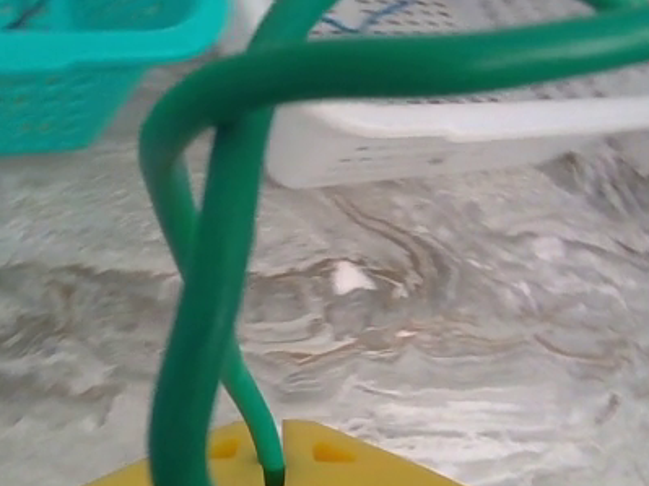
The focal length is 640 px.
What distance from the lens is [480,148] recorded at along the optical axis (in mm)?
311

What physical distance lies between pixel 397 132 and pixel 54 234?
0.500 feet

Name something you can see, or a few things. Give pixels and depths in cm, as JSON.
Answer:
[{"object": "white basket", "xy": [518, 122], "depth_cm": 25.2}, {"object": "marbled bench", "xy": [470, 316], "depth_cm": 33.4}]

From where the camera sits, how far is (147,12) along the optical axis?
0.818 ft

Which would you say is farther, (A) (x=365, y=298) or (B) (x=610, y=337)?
(B) (x=610, y=337)

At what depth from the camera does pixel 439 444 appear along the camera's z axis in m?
0.29

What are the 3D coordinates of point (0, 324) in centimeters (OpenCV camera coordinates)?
(-12.8, 3.2, 24.2)

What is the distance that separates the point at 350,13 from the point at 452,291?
18.9 centimetres

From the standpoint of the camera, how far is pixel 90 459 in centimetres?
23.3

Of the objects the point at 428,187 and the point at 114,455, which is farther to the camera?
the point at 428,187

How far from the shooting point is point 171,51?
204 mm

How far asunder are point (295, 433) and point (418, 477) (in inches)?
0.74

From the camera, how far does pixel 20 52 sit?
0.18 metres

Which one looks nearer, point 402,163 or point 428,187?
point 402,163

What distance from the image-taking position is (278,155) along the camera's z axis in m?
0.29

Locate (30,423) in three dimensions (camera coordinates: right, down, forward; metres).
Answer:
(-0.109, 0.067, 0.230)

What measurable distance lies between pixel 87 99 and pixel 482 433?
0.745ft

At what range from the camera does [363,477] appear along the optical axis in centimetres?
7.5
